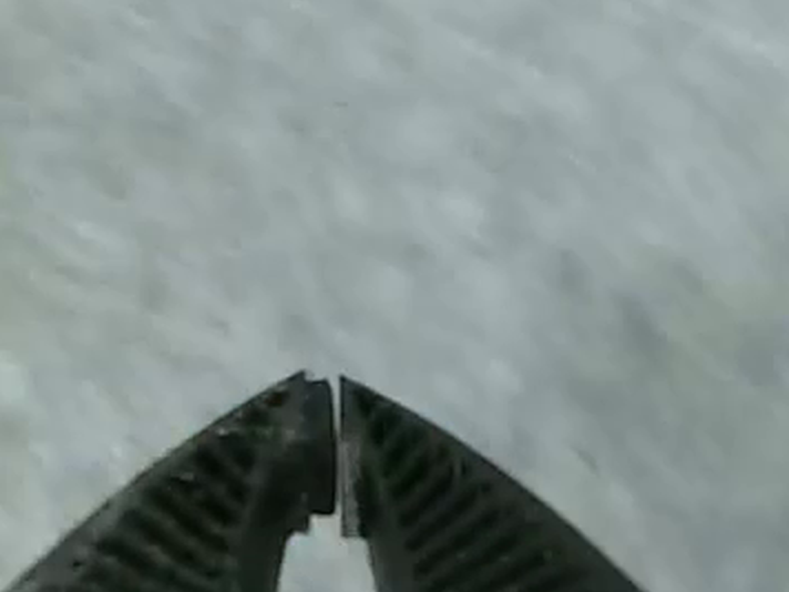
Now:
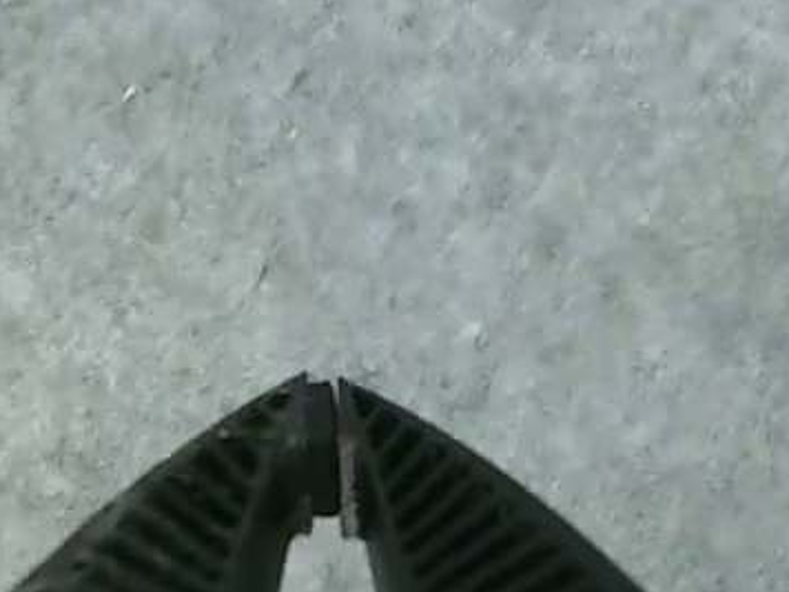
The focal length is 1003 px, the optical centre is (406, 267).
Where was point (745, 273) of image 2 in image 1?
[768, 279]
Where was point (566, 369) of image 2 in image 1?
[602, 401]
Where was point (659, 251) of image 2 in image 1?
[678, 266]
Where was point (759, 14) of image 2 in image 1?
[738, 19]
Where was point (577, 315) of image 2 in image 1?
[605, 342]
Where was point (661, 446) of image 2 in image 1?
[712, 475]
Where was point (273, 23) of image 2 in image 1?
[262, 69]
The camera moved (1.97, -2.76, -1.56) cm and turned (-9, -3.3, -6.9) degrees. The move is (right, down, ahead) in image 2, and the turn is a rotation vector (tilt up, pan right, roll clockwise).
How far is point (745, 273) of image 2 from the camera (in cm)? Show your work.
In image 1: (768, 279)
Lens distortion: small
Without the rotation = (768, 279) rotated by (9, 3.3, 6.9) degrees = (843, 168)
Shift in y = 168 − 273 = -105 px
Pixels from centre = 168 − 267 = -99 px
Depth = (focal length × move down − pixels from centre × move ahead) ÷ shift = (1003 × (-2.76) − (-99) × (-1.56)) ÷ (-105) = (-2768.28 − 154.44) ÷ (-105) = -2922.72 ÷ (-105) = 27.8 cm
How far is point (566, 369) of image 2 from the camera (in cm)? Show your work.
In image 1: (602, 401)
Lens distortion: small
Without the rotation = (602, 401) rotated by (9, 3.3, 6.9) degrees = (652, 270)
Shift in y = 270 − 369 = -99 px
Pixels from centre = 270 − 267 = 3 px
Depth = (focal length × move down − pixels from centre × move ahead) ÷ shift = (1003 × (-2.76) − 3 × (-1.56)) ÷ (-99) = (-2768.28 − (-4.68)) ÷ (-99) = -2763.6 ÷ (-99) = 27.9 cm
